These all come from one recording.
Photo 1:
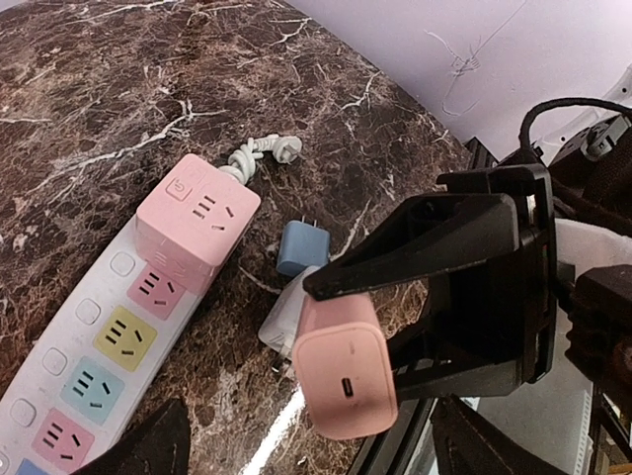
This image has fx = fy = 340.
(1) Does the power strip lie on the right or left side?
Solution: Left.
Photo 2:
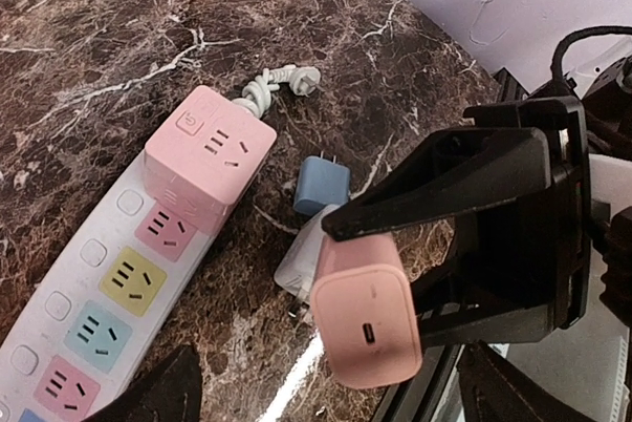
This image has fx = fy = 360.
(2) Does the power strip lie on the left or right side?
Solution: Left.
